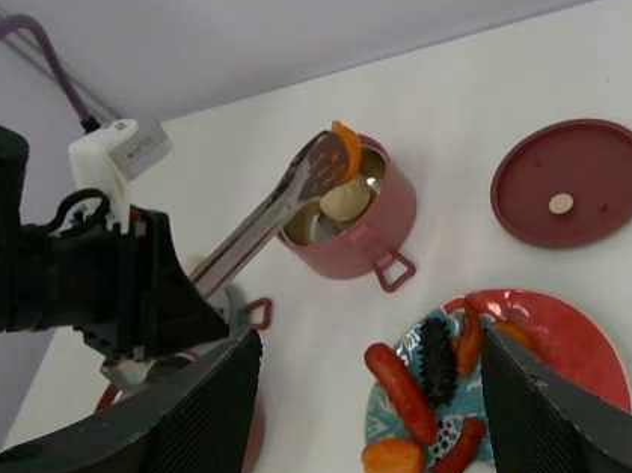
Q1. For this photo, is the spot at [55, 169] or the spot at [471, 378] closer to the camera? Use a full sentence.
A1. From the camera's viewpoint, the closer of the spot at [55, 169] and the spot at [471, 378] is the spot at [471, 378].

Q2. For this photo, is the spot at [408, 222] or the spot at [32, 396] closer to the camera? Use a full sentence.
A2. From the camera's viewpoint, the closer of the spot at [408, 222] and the spot at [32, 396] is the spot at [408, 222].

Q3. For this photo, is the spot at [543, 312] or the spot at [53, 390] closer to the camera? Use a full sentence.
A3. From the camera's viewpoint, the closer of the spot at [543, 312] and the spot at [53, 390] is the spot at [543, 312].

